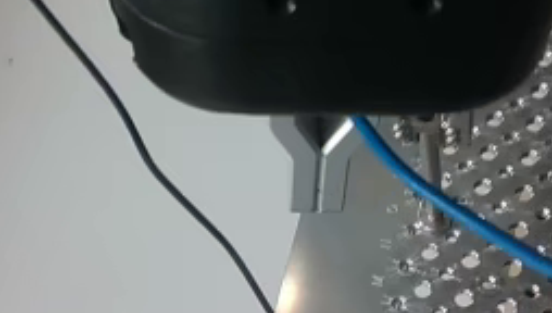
Estimate how far from the lens the spot at (322, 296) is. Measure in centimeters.
34.7
what depth is the spot at (3, 261) at
Measure in centimeters.
100.8
The spot at (322, 296) from the spot at (487, 138), distance, in centimeters?
12.2
The spot at (509, 266) to the spot at (540, 148), how far, in centimeters?
6.4
Is the spot at (540, 148) more distant from the camera than 20 cm? True or false?
true
